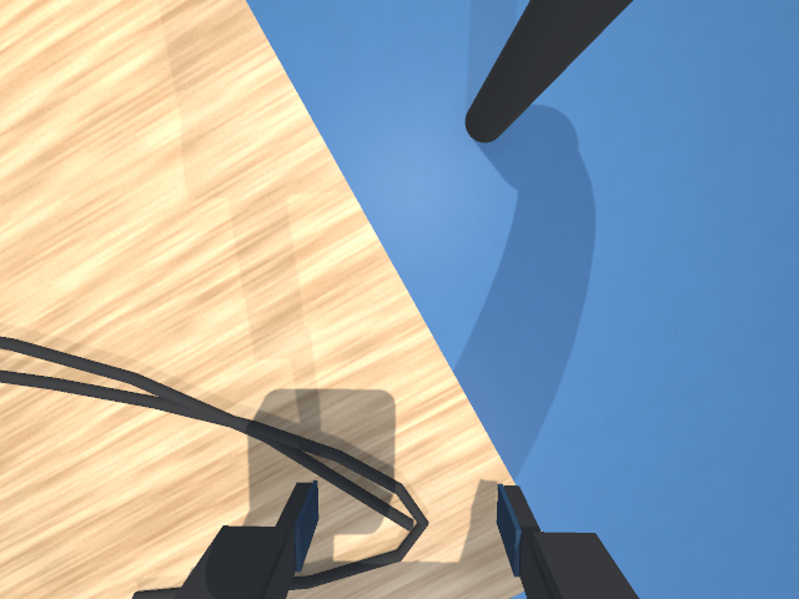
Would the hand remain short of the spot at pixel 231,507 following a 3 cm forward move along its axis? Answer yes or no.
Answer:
No.
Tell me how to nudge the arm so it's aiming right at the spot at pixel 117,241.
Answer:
Correction is 9.1 cm to the left and 8.0 cm up.
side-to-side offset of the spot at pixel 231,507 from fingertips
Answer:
6.2 cm to the left, roughly.
